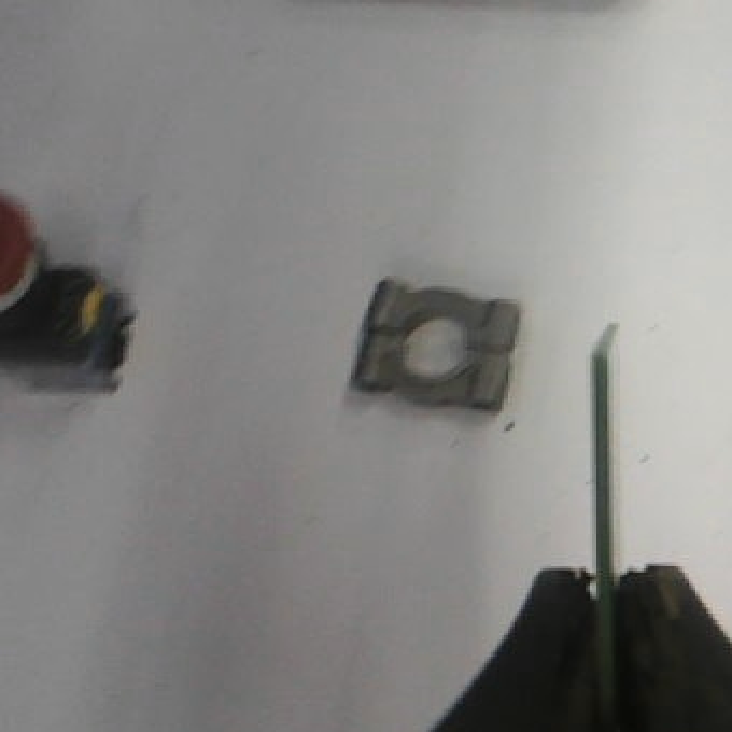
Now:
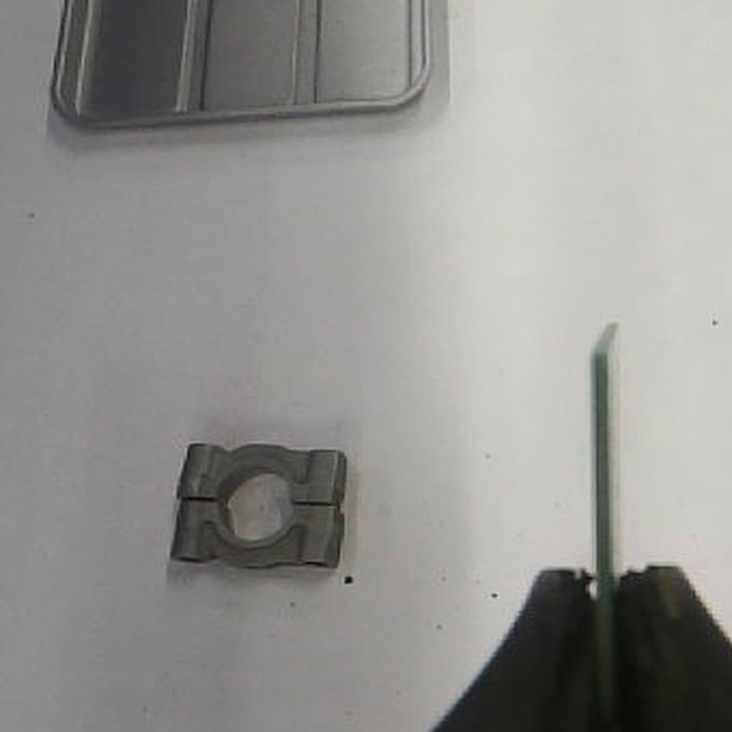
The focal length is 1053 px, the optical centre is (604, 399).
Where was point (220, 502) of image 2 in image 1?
[401, 337]
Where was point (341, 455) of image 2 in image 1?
[517, 308]
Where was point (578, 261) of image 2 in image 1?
out of view
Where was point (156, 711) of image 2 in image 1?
[324, 516]
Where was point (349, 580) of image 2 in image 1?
[511, 426]
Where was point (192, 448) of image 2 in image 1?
[381, 284]
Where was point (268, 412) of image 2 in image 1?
[453, 261]
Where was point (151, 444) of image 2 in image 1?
[343, 275]
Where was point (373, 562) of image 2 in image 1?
[535, 412]
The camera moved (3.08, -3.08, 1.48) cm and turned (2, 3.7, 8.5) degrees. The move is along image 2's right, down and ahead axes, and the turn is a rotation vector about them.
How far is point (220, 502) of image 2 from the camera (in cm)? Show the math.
Match in image 1: (401, 337)
Lens distortion: small
With the camera's turn undone = (401, 337) rotated by (-2, -3.7, -8.5) degrees = (326, 409)
Parallax in x = 326 − 220 = 106 px
Pixels from centre = 326 − 604 = -278 px
Depth = (focal length × move right − pixels from centre × move ahead) ÷ parallax = (1053 × 3.08 − (-278) × 1.48) ÷ 106 = (3243.24 − (-411.44)) ÷ 106 = 3654.68 ÷ 106 = 34.5 cm
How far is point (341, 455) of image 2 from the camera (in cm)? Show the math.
Match in image 1: (517, 308)
Lens distortion: small
With the camera's turn undone = (517, 308) rotated by (-2, -3.7, -8.5) degrees = (439, 363)
Parallax in x = 439 − 341 = 98 px
Pixels from centre = 439 − 604 = -165 px
Depth = (focal length × move right − pixels from centre × move ahead) ÷ parallax = (1053 × 3.08 − (-165) × 1.48) ÷ 98 = (3243.24 − (-244.2)) ÷ 98 = 3487.44 ÷ 98 = 35.6 cm
